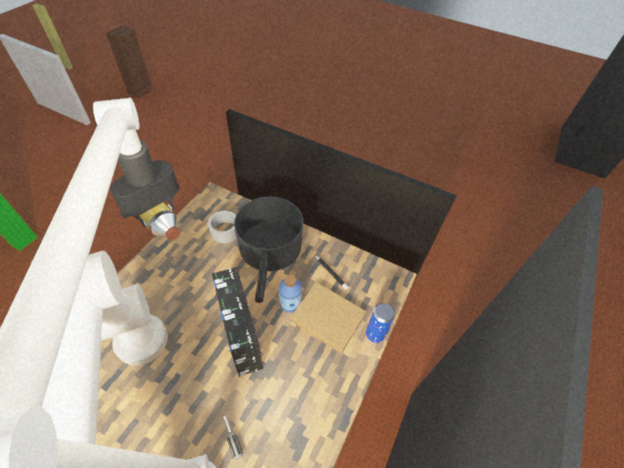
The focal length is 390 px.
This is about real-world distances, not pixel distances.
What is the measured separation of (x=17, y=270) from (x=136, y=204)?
1.910m

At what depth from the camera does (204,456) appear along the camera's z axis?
2.442 feet

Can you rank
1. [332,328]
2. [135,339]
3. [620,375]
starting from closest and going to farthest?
[135,339], [332,328], [620,375]

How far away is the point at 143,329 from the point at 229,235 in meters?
0.378

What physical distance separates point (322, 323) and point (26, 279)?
79.2 centimetres

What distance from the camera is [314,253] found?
1.200 m

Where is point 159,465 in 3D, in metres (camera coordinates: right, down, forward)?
(-0.187, 0.284, 0.474)

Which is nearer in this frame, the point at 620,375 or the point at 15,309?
the point at 15,309

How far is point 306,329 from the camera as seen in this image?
1.028 m

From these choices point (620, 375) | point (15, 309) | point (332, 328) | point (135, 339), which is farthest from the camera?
point (620, 375)

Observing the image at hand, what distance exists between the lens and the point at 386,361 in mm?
1933

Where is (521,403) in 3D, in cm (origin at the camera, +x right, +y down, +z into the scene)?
(33.8, 27.3, 62.4)

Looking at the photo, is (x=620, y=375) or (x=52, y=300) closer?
(x=52, y=300)

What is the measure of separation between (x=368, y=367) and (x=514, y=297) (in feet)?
1.285

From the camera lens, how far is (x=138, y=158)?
71.3 centimetres

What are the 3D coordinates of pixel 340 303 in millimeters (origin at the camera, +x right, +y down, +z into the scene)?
(80, 193, 1071)

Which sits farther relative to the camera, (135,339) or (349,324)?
(349,324)

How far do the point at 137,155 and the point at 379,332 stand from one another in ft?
2.238

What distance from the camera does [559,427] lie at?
0.486 m

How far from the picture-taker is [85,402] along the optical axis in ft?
1.893

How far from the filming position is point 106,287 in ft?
2.051

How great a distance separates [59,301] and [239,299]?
0.608m

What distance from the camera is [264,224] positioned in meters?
1.255
